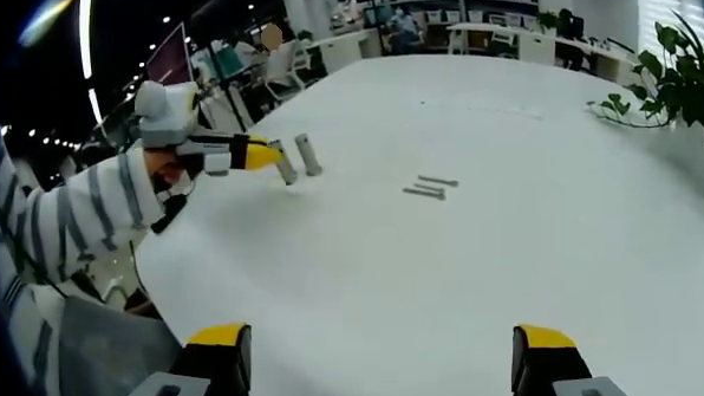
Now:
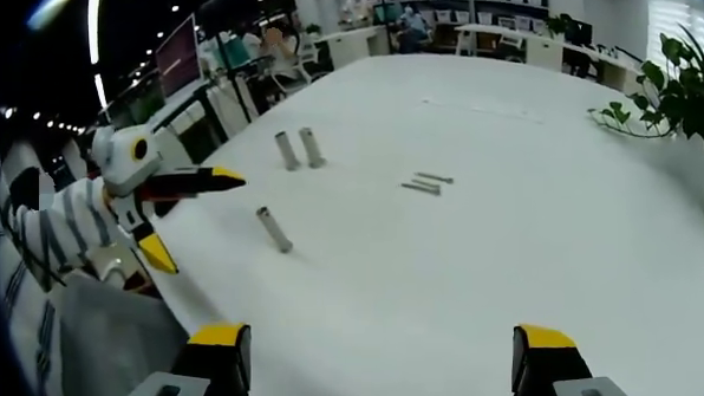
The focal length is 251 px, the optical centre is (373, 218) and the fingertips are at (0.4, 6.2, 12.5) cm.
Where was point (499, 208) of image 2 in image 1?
[505, 209]
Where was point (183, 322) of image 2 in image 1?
[181, 338]
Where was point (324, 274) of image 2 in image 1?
[327, 284]
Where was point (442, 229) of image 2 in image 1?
[448, 235]
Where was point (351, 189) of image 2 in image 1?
[351, 196]
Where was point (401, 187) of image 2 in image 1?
[404, 192]
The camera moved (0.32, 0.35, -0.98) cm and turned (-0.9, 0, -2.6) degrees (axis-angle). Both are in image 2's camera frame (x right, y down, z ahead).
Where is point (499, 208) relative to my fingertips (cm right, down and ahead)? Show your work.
Match in image 1: (505, 209)
Lens distortion: small
Corrected for the turn = (505, 209) rotated by (0.9, 0, 2.6) degrees = (505, 211)
Disparity in x = 505 - 499 = 6 px, too small to triangulate
Estimated depth ≈ 26.4 cm
Right of the camera ≈ 14.4 cm
Down from the camera ≈ -1.2 cm
From the fingertips = (right, down, depth) - fingertips = (14.4, -1.2, 26.4) - (0.4, 6.2, 12.5) = (14.0, -7.4, 13.9) cm
Is that point where the fingertips would close? no
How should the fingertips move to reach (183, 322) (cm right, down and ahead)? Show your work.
Match in image 1: (181, 338)
Lens distortion: too large to triangulate
Estimated depth ≈ 22.1 cm
Right of the camera ≈ -23.2 cm
Down from the camera ≈ 12.6 cm
From the fingertips = (right, down, depth) - fingertips = (-23.2, 12.6, 22.1) - (0.4, 6.2, 12.5) = (-23.6, 6.4, 9.6) cm
Is that point where the fingertips would close? no
